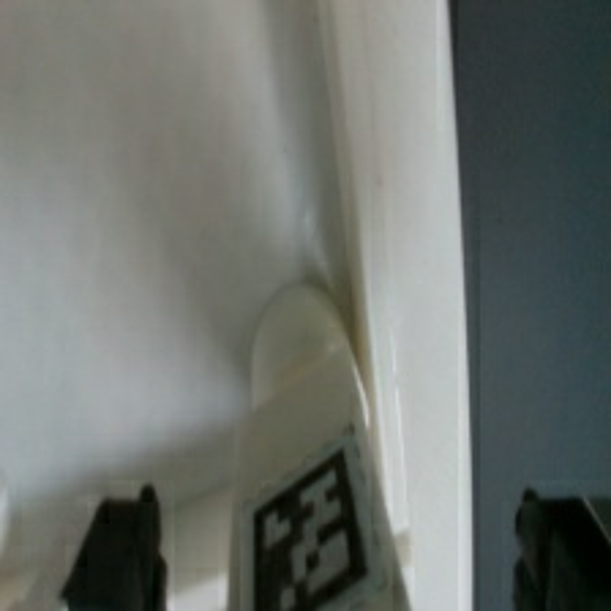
How much distance separates the camera from the spot at pixel (503, 546)? 174 millimeters
what is distance of the spot at pixel (492, 486) to the camera 168 millimeters
Please give distance of the spot at pixel (17, 486) from the spot at pixel (492, 486). 167 millimeters
